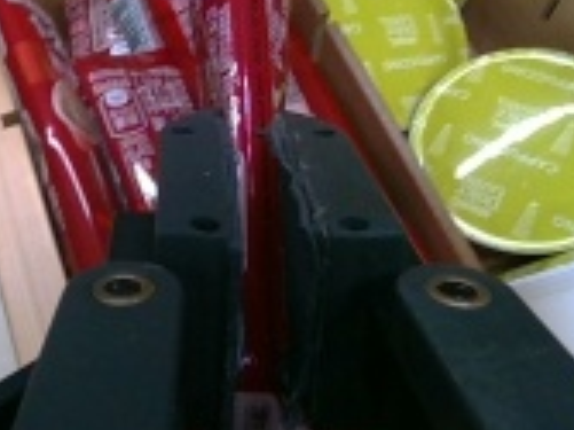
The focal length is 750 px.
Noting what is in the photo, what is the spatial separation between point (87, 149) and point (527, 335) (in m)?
0.096

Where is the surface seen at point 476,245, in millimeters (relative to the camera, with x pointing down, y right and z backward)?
(7, 44, -187)

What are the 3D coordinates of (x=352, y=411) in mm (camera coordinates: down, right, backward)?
(21, 7, -85)

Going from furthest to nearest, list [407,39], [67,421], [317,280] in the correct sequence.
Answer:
[407,39], [317,280], [67,421]

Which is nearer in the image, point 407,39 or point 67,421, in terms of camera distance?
point 67,421

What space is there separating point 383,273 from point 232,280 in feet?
0.051

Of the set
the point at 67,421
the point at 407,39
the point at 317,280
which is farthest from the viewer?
the point at 407,39

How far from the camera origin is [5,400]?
0.067 meters

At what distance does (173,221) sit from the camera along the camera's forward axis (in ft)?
0.257

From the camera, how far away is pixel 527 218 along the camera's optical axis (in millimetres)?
180

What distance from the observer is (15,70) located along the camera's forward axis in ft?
0.473

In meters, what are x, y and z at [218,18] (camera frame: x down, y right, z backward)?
(-0.028, -0.010, -0.106)

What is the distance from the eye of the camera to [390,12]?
19.9 cm

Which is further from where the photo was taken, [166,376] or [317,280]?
[317,280]

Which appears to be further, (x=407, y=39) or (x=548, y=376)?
(x=407, y=39)

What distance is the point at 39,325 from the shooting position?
0.421 ft

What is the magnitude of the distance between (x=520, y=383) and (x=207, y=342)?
3.1 cm

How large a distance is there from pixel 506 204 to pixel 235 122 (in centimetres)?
9.9

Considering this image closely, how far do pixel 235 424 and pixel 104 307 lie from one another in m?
0.027

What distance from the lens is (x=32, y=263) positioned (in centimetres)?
13.5

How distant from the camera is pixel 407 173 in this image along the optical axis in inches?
5.93

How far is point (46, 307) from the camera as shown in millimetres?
131

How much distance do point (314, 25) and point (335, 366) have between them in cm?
10.1
